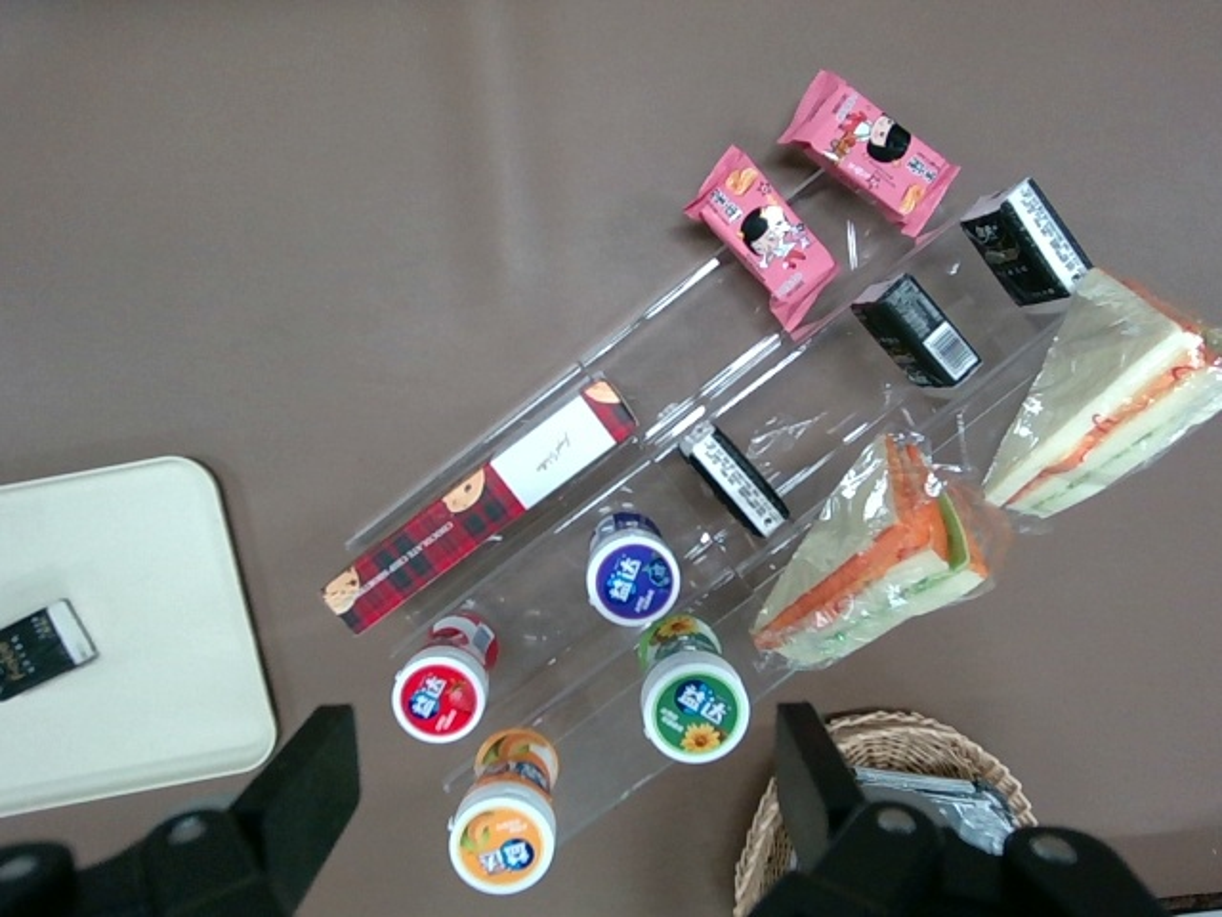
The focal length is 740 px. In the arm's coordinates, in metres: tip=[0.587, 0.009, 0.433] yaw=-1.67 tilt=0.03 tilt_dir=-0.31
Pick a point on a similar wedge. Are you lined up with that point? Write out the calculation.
Similar wedge: pixel (879, 556)
Going straight down, the gripper lands at: (607, 472)
Error right in the picture ≈ 0.140 m
Error up in the picture ≈ -0.020 m
Picture right, in the arm's axes = (cos(yaw), sin(yaw)) = (cos(-1.67), sin(-1.67)) = (-0.099, -0.995)
Picture up, in the arm's axes = (-sin(yaw), cos(yaw)) = (0.995, -0.099)
Move = error right · picture right + error up · picture up = 0.140 · (-0.099, -0.995) + (-0.020) · (0.995, -0.099) = (-0.034, -0.137) m
New position = tip + move = (0.587, 0.009) + (-0.034, -0.137) = (0.553, -0.128) m
Distance to move = √((-0.034)² + (-0.137)²) = 0.141 m
Lined up (within 0.02 m)? 0.141 ≥ 0.02, so no
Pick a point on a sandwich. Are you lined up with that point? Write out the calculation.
Sandwich: pixel (1110, 400)
Going straight down, the gripper lands at: (607, 472)
Error right in the picture ≈ 0.261 m
Error up in the picture ≈ 0.055 m
Picture right, in the arm's axes = (cos(yaw), sin(yaw)) = (cos(-1.67), sin(-1.67)) = (-0.099, -0.995)
Picture up, in the arm's axes = (-sin(yaw), cos(yaw)) = (0.995, -0.099)
Move = error right · picture right + error up · picture up = 0.261 · (-0.099, -0.995) + 0.055 · (0.995, -0.099) = (0.029, -0.265) m
New position = tip + move = (0.587, 0.009) + (0.029, -0.265) = (0.616, -0.256) m
Distance to move = √(0.029² + (-0.265)²) = 0.267 m
Lined up (within 0.02 m)? 0.267 ≥ 0.02, so no
